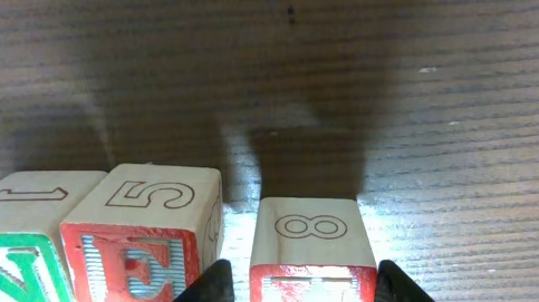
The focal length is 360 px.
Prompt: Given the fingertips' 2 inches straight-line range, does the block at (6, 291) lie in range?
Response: no

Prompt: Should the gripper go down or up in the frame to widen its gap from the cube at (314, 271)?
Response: down

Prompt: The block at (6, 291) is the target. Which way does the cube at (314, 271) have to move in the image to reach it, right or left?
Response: left

